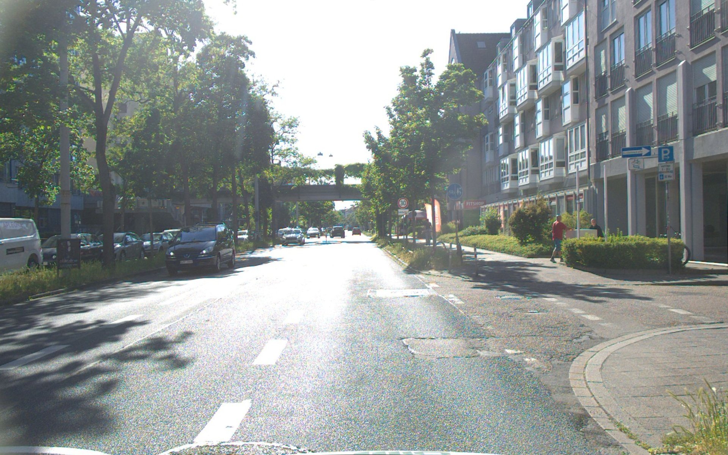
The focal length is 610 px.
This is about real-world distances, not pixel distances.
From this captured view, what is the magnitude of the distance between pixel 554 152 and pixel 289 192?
39.7 metres

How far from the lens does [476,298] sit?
476 inches

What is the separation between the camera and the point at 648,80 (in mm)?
23772

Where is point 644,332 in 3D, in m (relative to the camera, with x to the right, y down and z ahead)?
(3.86, 1.46, 8.60)

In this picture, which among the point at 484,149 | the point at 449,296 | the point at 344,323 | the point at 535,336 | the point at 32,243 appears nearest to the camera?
the point at 535,336

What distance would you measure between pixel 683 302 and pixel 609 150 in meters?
17.6

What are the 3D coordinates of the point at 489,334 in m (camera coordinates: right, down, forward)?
(1.66, 1.47, 8.50)

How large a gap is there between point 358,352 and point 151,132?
23.3 metres

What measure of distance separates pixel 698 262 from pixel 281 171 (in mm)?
48988

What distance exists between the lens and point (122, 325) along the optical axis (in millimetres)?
9686

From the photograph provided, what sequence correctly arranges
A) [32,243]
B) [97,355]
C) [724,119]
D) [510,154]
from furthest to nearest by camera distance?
1. [510,154]
2. [32,243]
3. [724,119]
4. [97,355]

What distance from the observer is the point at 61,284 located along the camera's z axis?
679 inches

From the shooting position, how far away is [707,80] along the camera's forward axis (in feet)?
65.6

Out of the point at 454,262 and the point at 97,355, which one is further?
the point at 454,262

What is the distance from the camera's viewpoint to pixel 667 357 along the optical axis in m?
6.92

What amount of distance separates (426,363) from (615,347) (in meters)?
2.61

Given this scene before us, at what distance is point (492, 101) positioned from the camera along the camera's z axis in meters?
56.6

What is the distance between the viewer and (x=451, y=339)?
8198 mm

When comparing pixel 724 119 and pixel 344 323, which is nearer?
pixel 344 323

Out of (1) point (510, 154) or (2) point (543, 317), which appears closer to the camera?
(2) point (543, 317)

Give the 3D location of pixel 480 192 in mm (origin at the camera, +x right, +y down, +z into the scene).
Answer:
(11140, -3029, 61734)

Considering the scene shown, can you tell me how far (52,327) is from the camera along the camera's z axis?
9763 millimetres

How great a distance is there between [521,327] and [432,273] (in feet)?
36.3
